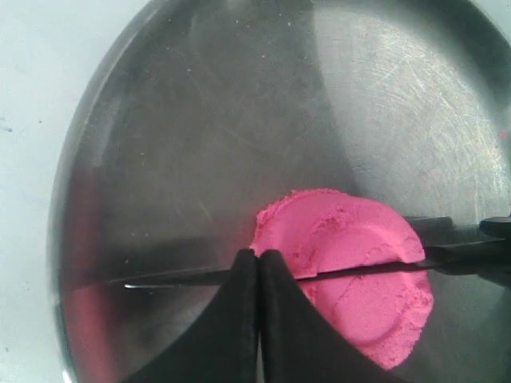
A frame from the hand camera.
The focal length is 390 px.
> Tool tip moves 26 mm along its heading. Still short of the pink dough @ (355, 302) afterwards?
no
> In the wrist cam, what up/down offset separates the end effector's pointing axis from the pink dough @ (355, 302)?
down 18 mm
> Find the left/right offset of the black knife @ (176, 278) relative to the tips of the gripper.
left 30 mm
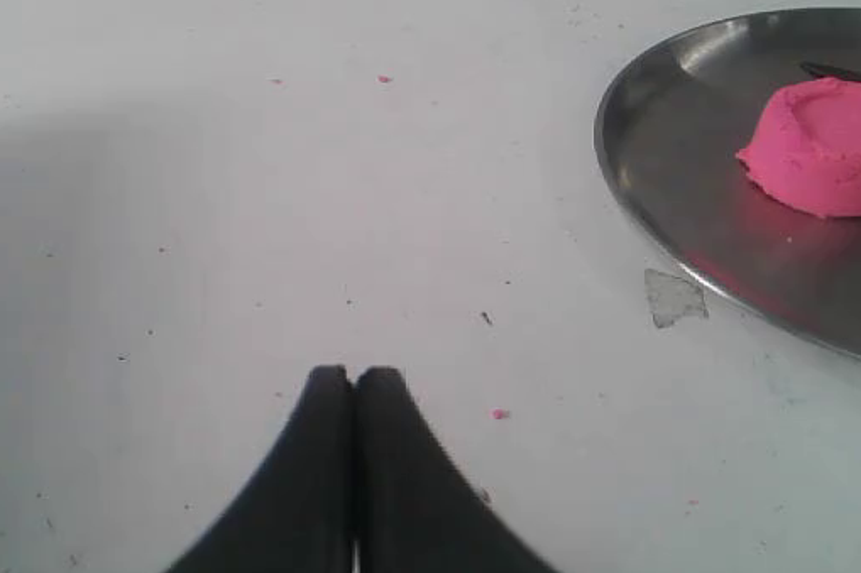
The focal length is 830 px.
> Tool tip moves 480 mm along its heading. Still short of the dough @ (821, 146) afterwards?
no
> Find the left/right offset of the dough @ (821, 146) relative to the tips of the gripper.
right 187 mm
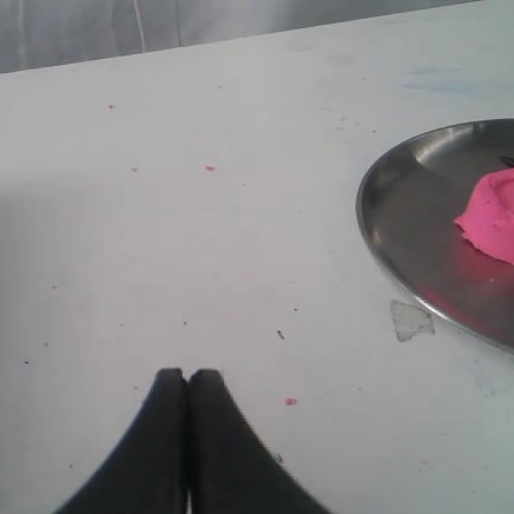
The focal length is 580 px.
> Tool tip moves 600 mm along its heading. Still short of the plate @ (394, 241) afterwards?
no
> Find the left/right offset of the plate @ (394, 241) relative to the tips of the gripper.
right 136 mm
